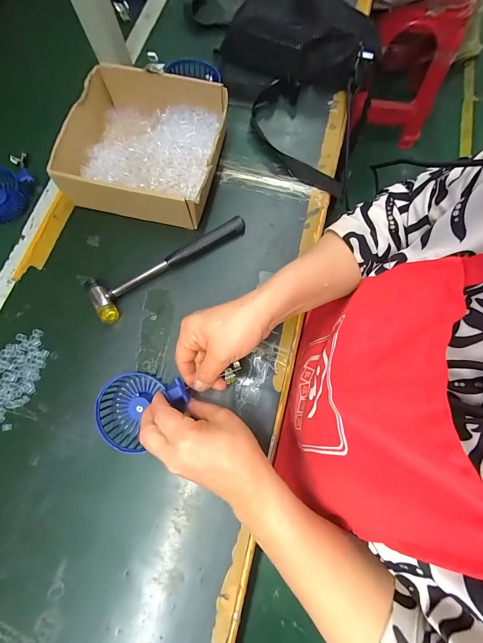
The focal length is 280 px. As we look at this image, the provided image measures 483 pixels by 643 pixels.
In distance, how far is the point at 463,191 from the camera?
246mm

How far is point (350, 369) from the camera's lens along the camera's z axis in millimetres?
252

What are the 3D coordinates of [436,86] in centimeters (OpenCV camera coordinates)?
(74.6, -89.6, 106.7)

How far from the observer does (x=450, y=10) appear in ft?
2.902

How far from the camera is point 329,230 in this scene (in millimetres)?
328

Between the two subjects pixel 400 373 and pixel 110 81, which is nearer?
pixel 400 373

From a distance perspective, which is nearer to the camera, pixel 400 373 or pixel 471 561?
pixel 471 561

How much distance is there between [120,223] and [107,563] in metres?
0.426

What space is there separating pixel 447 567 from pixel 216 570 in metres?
0.238

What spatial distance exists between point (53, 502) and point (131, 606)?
139mm

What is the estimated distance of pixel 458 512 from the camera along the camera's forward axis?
0.167 meters

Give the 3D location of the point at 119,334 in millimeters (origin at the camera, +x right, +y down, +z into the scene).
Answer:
(-163, 17, 374)

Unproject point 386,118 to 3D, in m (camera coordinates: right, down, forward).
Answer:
(0.590, -0.828, 1.138)

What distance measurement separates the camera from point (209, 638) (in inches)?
11.34

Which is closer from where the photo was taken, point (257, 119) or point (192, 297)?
point (192, 297)

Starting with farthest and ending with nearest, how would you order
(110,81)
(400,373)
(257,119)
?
1. (257,119)
2. (110,81)
3. (400,373)

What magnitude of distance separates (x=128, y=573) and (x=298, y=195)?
1.742 feet

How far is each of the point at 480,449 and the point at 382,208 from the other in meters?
0.242

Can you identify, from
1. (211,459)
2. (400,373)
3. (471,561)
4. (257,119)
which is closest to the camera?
(471,561)

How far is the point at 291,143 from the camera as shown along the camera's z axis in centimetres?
46.6

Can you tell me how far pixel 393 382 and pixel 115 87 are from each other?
1.790 ft

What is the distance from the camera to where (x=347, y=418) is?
0.824ft

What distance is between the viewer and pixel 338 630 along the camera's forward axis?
0.742ft
